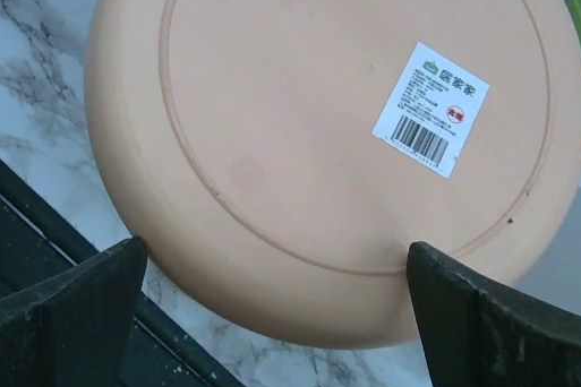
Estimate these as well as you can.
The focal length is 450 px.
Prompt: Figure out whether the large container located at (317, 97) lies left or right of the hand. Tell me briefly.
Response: Right.

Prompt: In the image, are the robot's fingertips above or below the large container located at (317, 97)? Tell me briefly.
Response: In the image, the robot's fingertips are below the large container located at (317, 97).

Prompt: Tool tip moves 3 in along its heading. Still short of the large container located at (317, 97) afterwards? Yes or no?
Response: No

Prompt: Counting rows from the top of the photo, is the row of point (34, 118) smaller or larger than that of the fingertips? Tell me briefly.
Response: The row number is smaller for point (34, 118).

